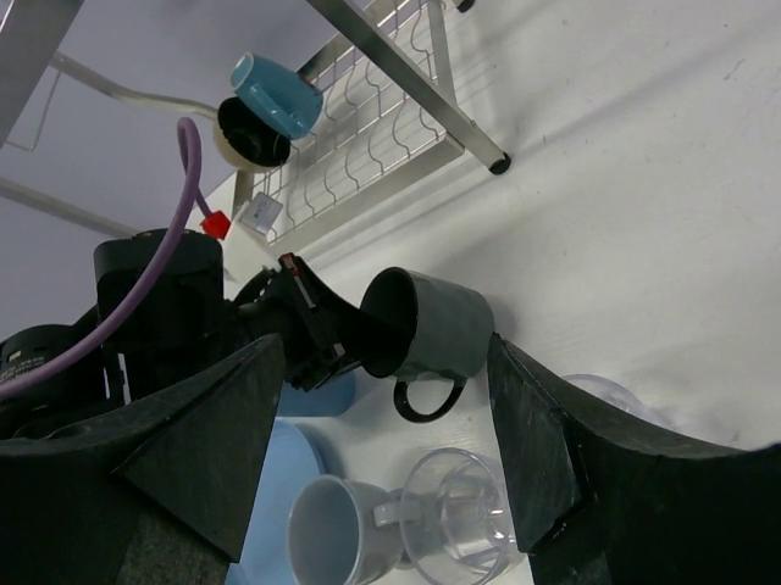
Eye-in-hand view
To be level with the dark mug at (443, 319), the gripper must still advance 14 centimetres.
